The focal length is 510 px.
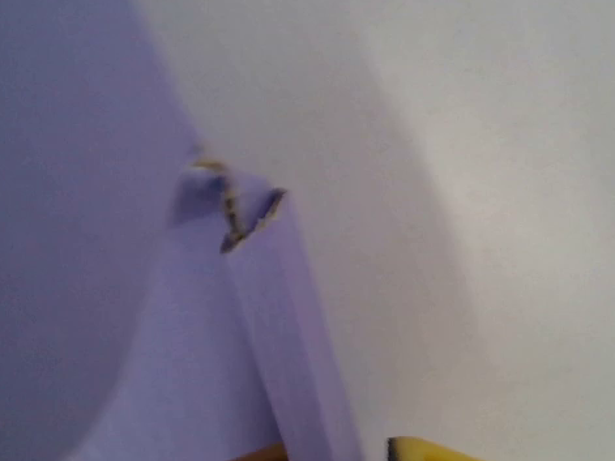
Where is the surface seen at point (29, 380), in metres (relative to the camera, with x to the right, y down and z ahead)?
(-0.050, 0.027, 0.094)

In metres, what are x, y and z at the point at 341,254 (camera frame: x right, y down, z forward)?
(0.006, 0.004, 0.092)

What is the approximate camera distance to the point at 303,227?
0.298 ft

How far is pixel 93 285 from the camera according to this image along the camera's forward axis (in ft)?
0.30

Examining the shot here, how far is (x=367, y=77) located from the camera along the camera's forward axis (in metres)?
0.09

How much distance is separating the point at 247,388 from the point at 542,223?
6.4cm

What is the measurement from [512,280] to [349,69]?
0.05 metres

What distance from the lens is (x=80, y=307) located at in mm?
92

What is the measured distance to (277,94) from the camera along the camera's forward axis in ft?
0.28

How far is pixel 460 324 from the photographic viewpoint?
96 millimetres

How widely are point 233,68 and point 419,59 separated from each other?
0.101ft

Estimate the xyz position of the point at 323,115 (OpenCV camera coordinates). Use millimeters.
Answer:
(3, -19, 87)

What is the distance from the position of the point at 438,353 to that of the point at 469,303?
0.01 m

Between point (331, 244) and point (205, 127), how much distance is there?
0.03 m

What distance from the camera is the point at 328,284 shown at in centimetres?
9.3

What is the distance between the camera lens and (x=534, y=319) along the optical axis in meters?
0.10

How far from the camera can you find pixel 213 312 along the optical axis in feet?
0.30
